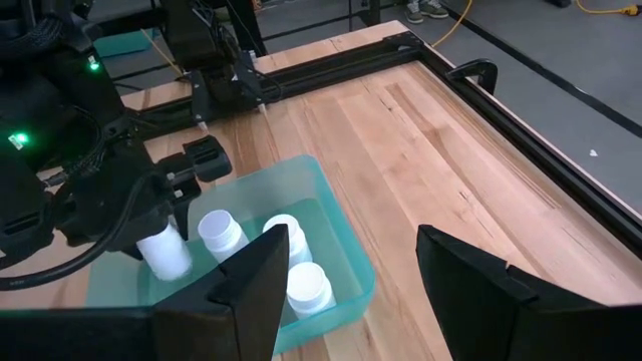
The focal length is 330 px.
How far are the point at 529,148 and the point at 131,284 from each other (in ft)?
1.66

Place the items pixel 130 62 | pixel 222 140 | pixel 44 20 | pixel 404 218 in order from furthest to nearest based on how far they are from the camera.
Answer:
pixel 130 62 → pixel 222 140 → pixel 404 218 → pixel 44 20

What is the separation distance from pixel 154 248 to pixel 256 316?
27.9 centimetres

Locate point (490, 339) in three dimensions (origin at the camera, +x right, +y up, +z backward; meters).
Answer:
(0.034, -0.033, -0.067)

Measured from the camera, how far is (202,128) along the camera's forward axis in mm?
551

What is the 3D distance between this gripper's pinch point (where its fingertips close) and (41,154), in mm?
217

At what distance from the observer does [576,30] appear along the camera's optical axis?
2.15m

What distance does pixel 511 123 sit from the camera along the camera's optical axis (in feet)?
1.45

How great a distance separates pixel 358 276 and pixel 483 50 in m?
2.30

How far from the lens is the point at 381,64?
0.59 meters

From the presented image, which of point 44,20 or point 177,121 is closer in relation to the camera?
point 44,20

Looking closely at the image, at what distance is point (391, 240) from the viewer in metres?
0.36

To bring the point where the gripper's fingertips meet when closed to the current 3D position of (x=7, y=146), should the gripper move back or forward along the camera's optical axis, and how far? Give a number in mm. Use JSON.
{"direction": "forward", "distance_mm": 70}

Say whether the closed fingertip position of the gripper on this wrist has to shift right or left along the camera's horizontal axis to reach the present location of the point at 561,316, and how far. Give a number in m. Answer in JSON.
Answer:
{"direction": "right", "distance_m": 0.025}

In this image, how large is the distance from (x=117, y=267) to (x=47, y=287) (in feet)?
0.38

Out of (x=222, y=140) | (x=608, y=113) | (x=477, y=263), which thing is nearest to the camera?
(x=477, y=263)

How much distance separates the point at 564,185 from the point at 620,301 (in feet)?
0.44

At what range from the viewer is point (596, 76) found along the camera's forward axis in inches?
71.18

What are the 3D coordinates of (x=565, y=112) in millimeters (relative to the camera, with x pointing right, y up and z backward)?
(1233, 347, -1669)

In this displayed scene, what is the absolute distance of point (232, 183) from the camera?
1.201ft

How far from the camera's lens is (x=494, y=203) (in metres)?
0.38

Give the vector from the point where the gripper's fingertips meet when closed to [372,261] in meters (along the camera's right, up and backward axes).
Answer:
(0.039, -0.069, -0.242)

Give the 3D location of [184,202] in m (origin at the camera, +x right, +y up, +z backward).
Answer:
(-0.132, -0.021, -0.299)

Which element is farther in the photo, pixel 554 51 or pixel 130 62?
pixel 130 62

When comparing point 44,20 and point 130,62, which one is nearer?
point 44,20

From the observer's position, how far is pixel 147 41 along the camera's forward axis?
8.960 ft

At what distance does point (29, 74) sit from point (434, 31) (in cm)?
262.5
